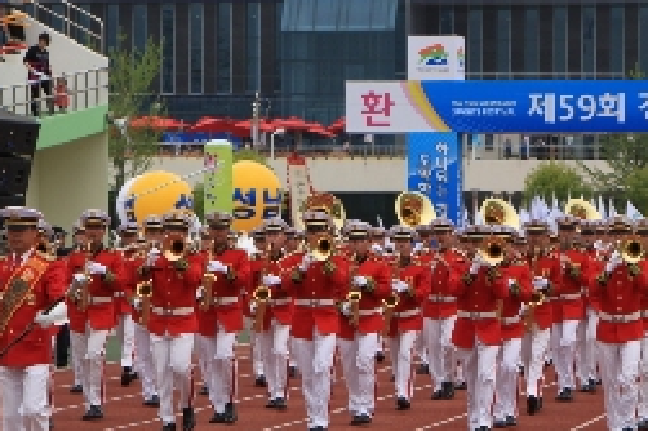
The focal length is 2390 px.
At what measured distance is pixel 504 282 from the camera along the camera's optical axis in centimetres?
2116

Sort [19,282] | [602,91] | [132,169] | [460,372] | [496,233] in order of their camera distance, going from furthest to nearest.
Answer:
[132,169] > [602,91] > [460,372] > [496,233] > [19,282]

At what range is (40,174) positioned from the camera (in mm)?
42964

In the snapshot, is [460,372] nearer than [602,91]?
Yes

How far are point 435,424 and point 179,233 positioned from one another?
326 cm

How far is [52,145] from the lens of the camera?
4124cm

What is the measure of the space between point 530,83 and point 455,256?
2179 centimetres

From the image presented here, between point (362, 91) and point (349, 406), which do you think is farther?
point (362, 91)

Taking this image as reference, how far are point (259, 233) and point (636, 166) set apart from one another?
48674 millimetres

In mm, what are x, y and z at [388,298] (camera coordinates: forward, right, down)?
(22215, 599, 767)

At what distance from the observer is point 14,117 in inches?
1149

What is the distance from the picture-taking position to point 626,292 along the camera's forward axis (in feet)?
66.6

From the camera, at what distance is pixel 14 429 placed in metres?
16.1

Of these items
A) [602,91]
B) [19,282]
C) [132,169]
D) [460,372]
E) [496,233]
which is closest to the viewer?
[19,282]

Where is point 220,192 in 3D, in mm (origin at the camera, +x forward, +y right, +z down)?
(43986, -1890, -424)

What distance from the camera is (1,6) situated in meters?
42.7

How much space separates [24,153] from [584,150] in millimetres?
50163

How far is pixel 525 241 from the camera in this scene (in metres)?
22.1

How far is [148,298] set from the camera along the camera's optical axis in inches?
821

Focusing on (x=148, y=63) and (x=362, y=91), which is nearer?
(x=362, y=91)

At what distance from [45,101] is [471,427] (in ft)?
70.1

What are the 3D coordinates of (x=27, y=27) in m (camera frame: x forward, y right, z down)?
(43.87, -5.39, -3.42)

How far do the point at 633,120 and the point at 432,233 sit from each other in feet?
59.0
